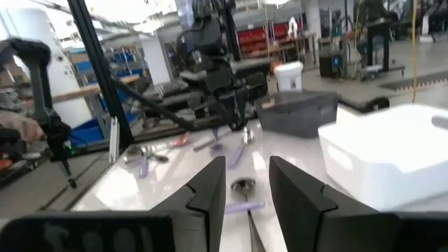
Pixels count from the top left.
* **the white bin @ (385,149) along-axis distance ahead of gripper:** 27.5 cm
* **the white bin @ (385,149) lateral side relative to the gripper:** Right
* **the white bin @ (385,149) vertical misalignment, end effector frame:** 12.3 cm down
